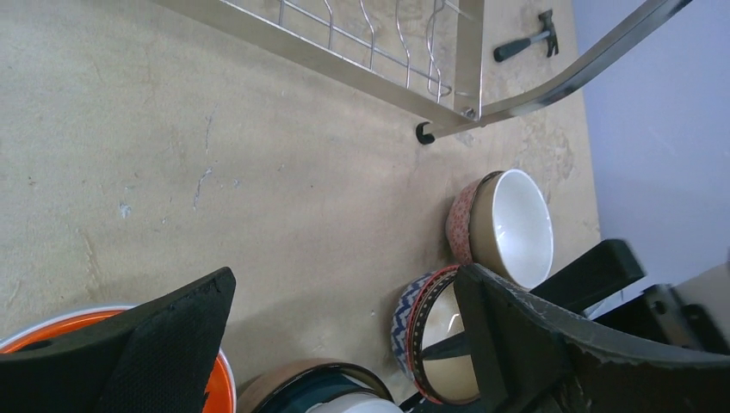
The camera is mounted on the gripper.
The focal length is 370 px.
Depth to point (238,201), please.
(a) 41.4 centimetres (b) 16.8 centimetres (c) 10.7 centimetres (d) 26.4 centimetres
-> (d) 26.4 centimetres
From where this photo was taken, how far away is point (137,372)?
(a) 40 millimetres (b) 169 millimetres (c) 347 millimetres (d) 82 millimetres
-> (d) 82 millimetres
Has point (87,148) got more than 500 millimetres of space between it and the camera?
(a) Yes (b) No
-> (b) No
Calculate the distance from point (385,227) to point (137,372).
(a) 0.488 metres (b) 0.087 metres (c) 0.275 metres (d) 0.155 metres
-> (c) 0.275 metres
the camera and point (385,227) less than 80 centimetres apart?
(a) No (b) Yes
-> (b) Yes
